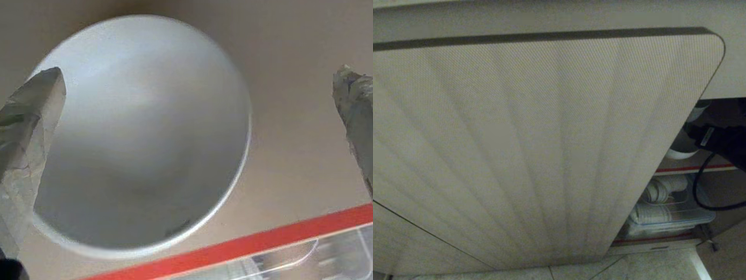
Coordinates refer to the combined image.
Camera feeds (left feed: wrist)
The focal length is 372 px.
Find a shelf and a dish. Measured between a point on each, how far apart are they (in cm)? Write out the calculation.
Shelf: pixel (349, 42), depth ~ 23.1 cm
Dish: pixel (142, 134), depth ~ 22.1 cm
Gap in the image plane ~ 14.0 cm
Depth gap = 23.1 - 22.1 = 1.0 cm
Distance = sqrt(gap in the image plane**2 + depth gap**2) = sqrt(14.0**2 + 1.0**2) = 14.0 cm
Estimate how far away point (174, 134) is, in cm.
21.8
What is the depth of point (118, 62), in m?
0.207
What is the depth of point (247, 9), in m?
0.255
